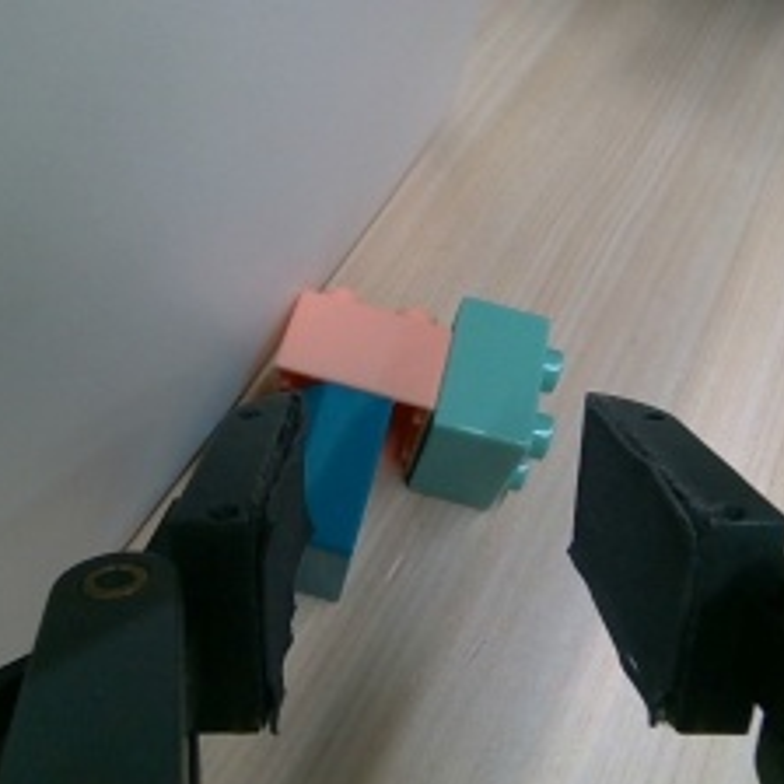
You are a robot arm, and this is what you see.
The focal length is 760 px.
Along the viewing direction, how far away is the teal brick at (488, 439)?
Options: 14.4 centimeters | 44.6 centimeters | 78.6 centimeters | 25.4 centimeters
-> 14.4 centimeters
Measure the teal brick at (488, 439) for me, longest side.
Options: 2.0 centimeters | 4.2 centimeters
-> 4.2 centimeters
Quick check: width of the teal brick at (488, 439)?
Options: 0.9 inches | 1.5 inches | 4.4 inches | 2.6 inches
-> 0.9 inches
